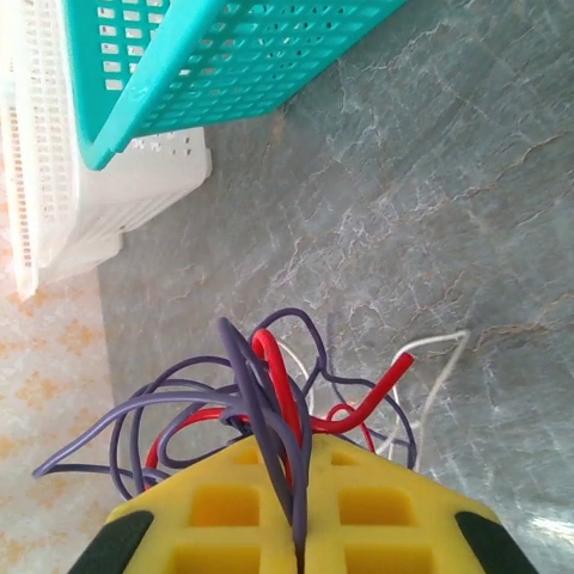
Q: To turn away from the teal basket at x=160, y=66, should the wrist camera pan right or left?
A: Right.
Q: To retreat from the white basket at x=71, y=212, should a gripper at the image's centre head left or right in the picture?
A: Right.
